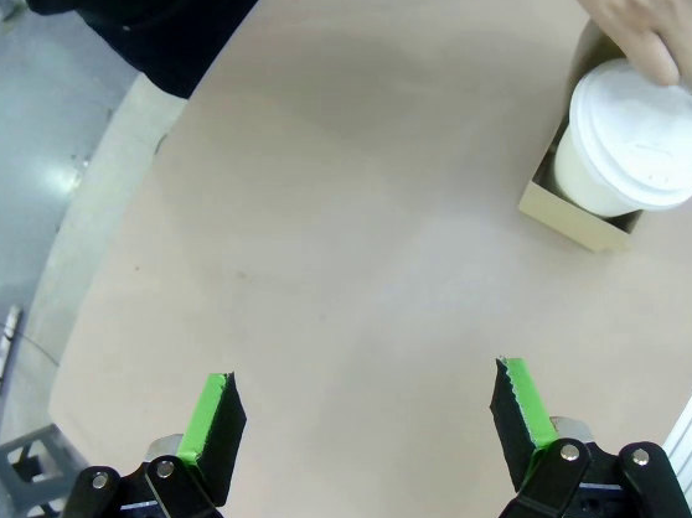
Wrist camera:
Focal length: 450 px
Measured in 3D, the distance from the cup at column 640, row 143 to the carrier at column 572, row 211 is 104 mm.
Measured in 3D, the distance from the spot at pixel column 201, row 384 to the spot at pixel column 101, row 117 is 1622 mm.
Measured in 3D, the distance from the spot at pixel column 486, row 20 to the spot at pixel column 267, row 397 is 435 mm.
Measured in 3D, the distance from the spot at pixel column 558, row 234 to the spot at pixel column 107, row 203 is 1624 mm.
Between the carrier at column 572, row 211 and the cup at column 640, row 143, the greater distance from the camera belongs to the carrier.
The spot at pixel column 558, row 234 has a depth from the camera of 366 mm.
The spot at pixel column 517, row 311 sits 369 mm from the camera.
